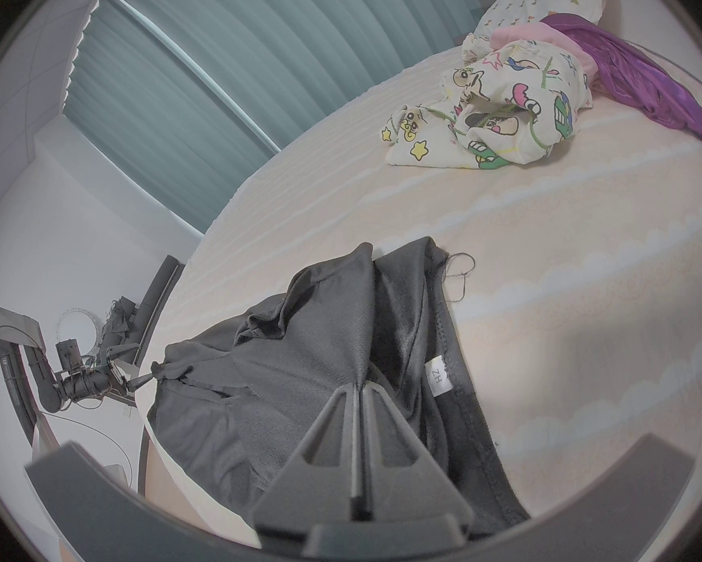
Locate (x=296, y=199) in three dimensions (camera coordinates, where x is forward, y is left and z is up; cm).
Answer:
(38.8, 10.8, 16.0)

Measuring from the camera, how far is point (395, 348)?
114 mm

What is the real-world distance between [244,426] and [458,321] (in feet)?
0.597

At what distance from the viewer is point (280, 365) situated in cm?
15.4

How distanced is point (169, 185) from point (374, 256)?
2487 mm

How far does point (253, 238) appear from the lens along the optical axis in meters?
0.418

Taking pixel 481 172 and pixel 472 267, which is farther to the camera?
pixel 481 172

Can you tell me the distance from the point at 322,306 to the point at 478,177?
0.582 ft

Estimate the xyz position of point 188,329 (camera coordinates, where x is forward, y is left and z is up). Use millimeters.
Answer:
(411, 384, -116)

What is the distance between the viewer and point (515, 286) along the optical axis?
10.3 centimetres

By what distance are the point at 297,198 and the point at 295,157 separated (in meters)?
0.418

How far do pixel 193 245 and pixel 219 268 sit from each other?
224.8 centimetres

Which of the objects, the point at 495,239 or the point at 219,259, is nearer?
the point at 495,239

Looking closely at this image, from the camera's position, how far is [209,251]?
695mm

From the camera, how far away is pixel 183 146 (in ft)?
4.160

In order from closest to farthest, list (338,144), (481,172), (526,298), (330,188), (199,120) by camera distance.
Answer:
1. (526,298)
2. (481,172)
3. (330,188)
4. (338,144)
5. (199,120)

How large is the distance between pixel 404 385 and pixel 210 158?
82.64 inches

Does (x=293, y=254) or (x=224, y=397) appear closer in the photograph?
(x=224, y=397)

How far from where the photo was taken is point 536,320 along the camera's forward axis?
0.088 meters

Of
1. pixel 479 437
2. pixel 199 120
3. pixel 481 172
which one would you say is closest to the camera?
pixel 479 437

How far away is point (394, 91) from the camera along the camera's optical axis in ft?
1.638

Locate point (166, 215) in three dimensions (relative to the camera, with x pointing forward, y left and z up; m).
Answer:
(1.834, 2.109, 0.740)

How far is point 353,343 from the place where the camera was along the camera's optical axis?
0.118 metres
